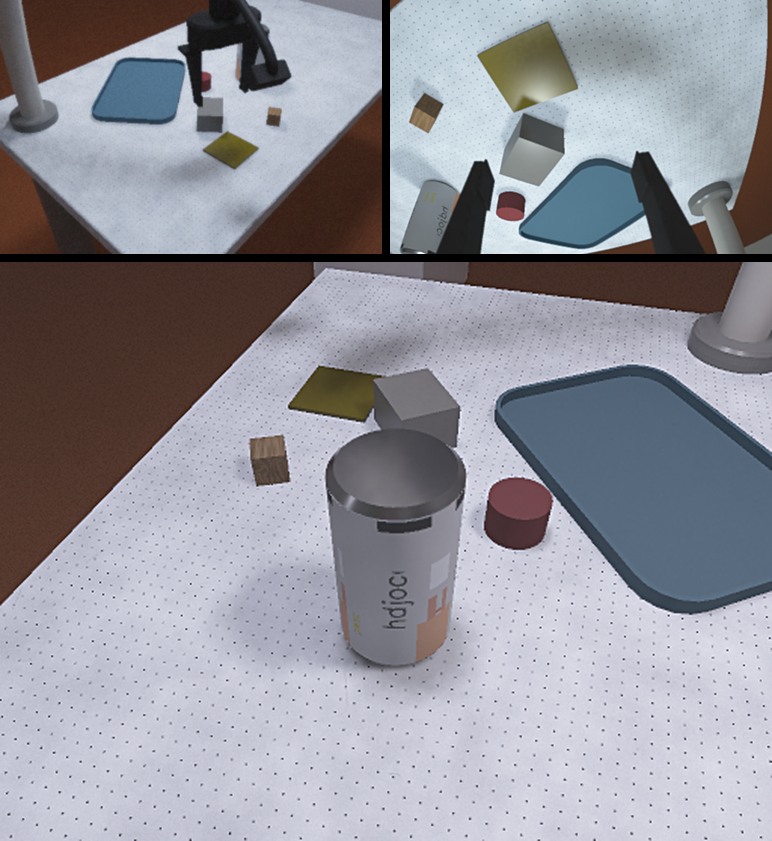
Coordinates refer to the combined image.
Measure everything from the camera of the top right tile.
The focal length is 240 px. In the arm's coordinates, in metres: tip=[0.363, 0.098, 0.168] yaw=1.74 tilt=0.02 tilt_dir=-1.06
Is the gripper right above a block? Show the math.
Block: pixel (533, 150)
Spot straight below the gripper: (559, 65)
Offset right in the picture ≈ -0.030 m
Offset up in the picture ≈ -0.072 m
Picture right, in the arm's axes = (cos(yaw), sin(yaw)) = (cos(1.74), sin(1.74)) = (-0.168, 0.986)
Picture up, in the arm's axes = (-sin(yaw), cos(yaw)) = (-0.986, -0.168)
Move = offset right × picture right + offset up × picture up = -0.030 × (-0.168, 0.986) + (-0.072) × (-0.986, -0.168) = (0.076, -0.017) m
New position = tip + move = (0.363, 0.098) + (0.076, -0.017) = (0.439, 0.081) m
Distance to move = √(0.076² + (-0.017)²) = 0.078 m
Lined up (within 0.02 m)? 0.078 ≥ 0.02, so no
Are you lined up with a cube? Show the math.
Cube: pixel (425, 113)
Spot straight below the gripper: (559, 65)
Offset right in the picture ≈ -0.136 m
Offset up in the picture ≈ -0.029 m
Picture right, in the arm's axes = (cos(yaw), sin(yaw)) = (cos(1.74), sin(1.74)) = (-0.168, 0.986)
Picture up, in the arm's axes = (-sin(yaw), cos(yaw)) = (-0.986, -0.168)
Move = offset right × picture right + offset up × picture up = -0.136 × (-0.168, 0.986) + (-0.029) × (-0.986, -0.168) = (0.051, -0.129) m
New position = tip + move = (0.363, 0.098) + (0.051, -0.129) = (0.414, -0.031) m
Distance to move = √(0.051² + (-0.129)²) = 0.139 m
Lined up (within 0.02 m)? 0.139 ≥ 0.02, so no
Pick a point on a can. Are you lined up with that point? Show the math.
Can: pixel (428, 222)
Spot straight below the gripper: (559, 65)
Offset right in the picture ≈ -0.185 m
Offset up in the picture ≈ -0.172 m
Picture right, in the arm's axes = (cos(yaw), sin(yaw)) = (cos(1.74), sin(1.74)) = (-0.168, 0.986)
Picture up, in the arm's axes = (-sin(yaw), cos(yaw)) = (-0.986, -0.168)
Move = offset right × picture right + offset up × picture up = -0.185 × (-0.168, 0.986) + (-0.172) × (-0.986, -0.168) = (0.201, -0.154) m
New position = tip + move = (0.363, 0.098) + (0.201, -0.154) = (0.564, -0.056) m
Distance to move = √(0.201² + (-0.154)²) = 0.253 m
Lined up (within 0.02 m)? 0.253 ≥ 0.02, so no
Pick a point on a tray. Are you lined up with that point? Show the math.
Tray: pixel (585, 207)
Spot straight below the gripper: (559, 65)
Offset right in the picture ≈ 0.031 m
Offset up in the picture ≈ -0.243 m
Picture right, in the arm's axes = (cos(yaw), sin(yaw)) = (cos(1.74), sin(1.74)) = (-0.168, 0.986)
Picture up, in the arm's axes = (-sin(yaw), cos(yaw)) = (-0.986, -0.168)
Move = offset right × picture right + offset up × picture up = 0.031 × (-0.168, 0.986) + (-0.243) × (-0.986, -0.168) = (0.234, 0.071) m
New position = tip + move = (0.363, 0.098) + (0.234, 0.071) = (0.597, 0.169) m
Distance to move = √(0.234² + 0.071²) = 0.245 m
Lined up (within 0.02 m)? 0.245 ≥ 0.02, so no
